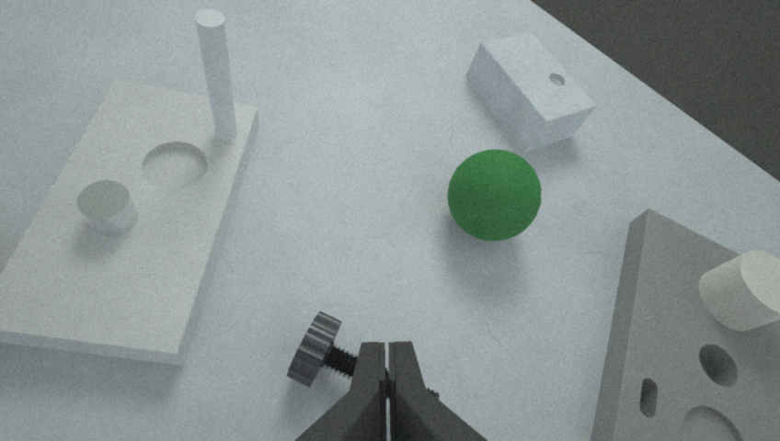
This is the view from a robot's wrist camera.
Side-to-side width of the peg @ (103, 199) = 1.9 cm
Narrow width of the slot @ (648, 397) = 0.8 cm
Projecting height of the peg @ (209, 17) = 6.6 cm
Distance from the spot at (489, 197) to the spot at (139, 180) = 16.0 cm
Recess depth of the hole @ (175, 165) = 0.5 cm
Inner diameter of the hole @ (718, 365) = 2.1 cm
